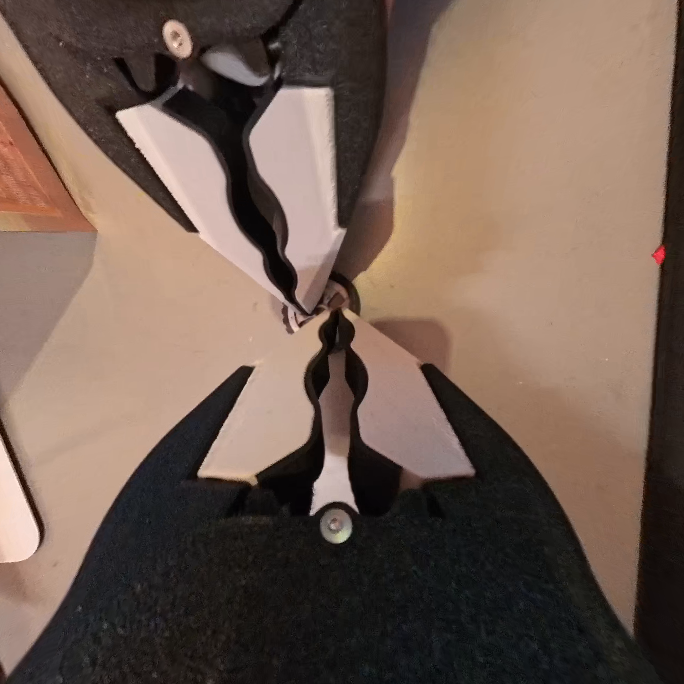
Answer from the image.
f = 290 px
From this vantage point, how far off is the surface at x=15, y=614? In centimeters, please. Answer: About 23.6 cm
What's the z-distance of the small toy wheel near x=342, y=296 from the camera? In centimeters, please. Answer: About 16.4 cm
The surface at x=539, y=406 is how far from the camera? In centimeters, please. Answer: About 16.7 cm
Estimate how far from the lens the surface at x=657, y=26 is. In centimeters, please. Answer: About 12.9 cm
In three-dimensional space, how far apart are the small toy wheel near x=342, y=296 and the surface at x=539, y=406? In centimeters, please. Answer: About 13.1 cm
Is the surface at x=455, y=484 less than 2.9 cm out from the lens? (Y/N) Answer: N
